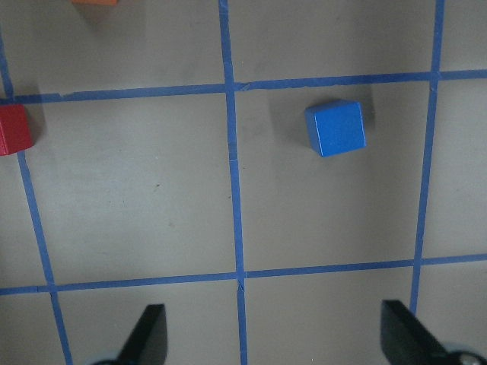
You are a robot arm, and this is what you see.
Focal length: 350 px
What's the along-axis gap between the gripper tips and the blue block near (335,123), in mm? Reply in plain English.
Projected onto the approach axis, the distance from the fingertips to the blue block near (335,123) comes to 220 mm.
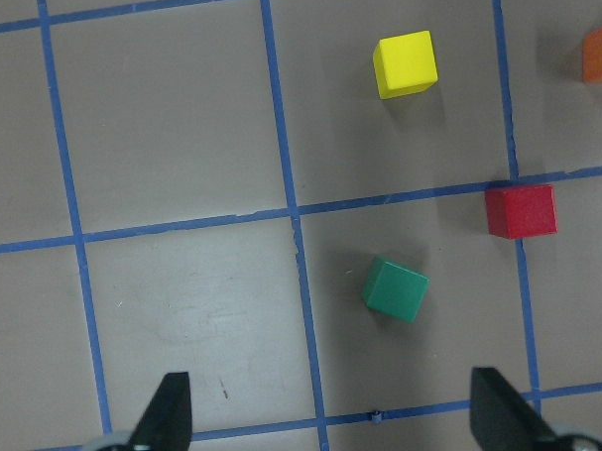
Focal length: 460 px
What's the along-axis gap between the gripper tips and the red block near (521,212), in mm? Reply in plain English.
Projected onto the approach axis, the distance from the fingertips to the red block near (521,212) comes to 295 mm.
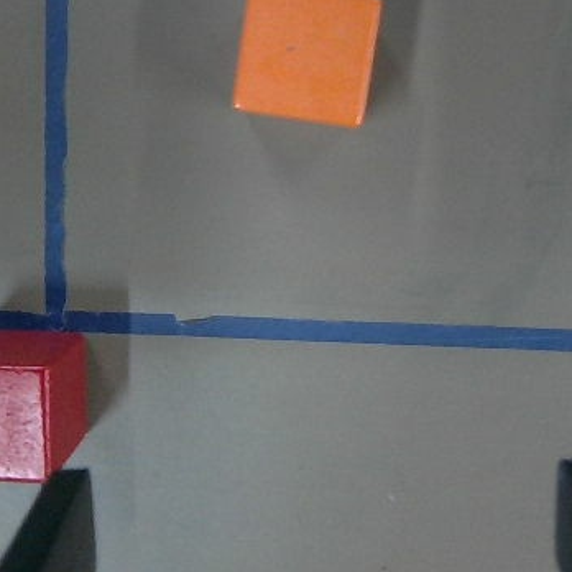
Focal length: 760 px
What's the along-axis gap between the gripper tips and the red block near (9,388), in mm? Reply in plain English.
Projected onto the approach axis, the distance from the fingertips to the red block near (9,388) comes to 137 mm.
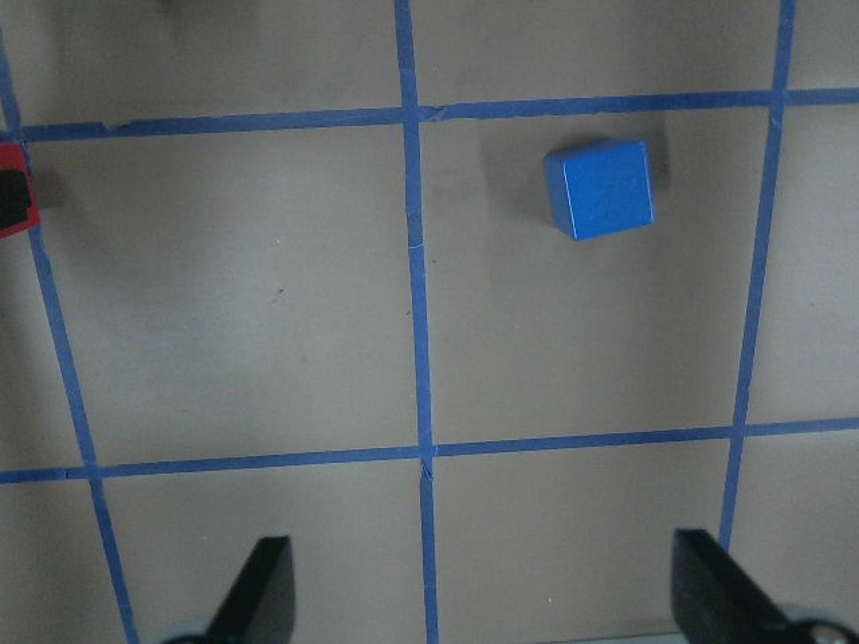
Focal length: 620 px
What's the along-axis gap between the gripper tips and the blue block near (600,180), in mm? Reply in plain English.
Projected onto the approach axis, the distance from the fingertips to the blue block near (600,180) comes to 216 mm.
